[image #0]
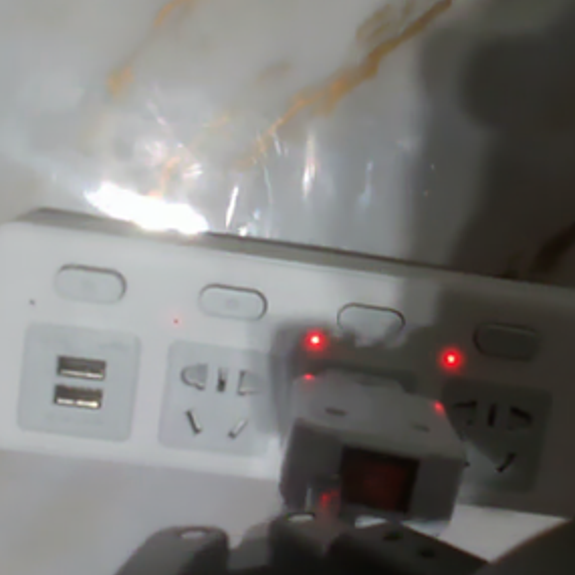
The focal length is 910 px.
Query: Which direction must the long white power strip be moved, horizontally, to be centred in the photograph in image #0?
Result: Right
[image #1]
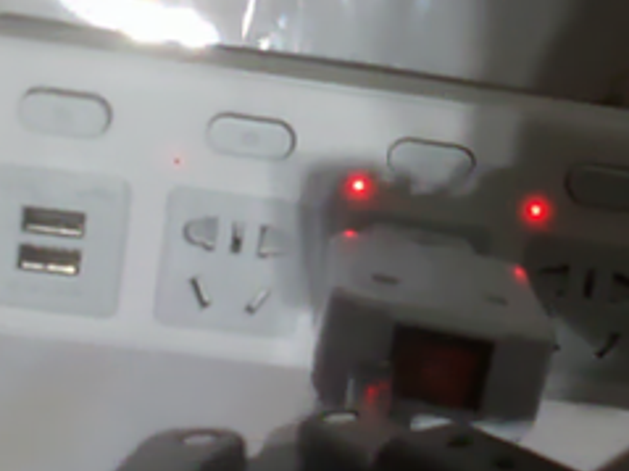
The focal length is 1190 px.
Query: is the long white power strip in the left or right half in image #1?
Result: Left
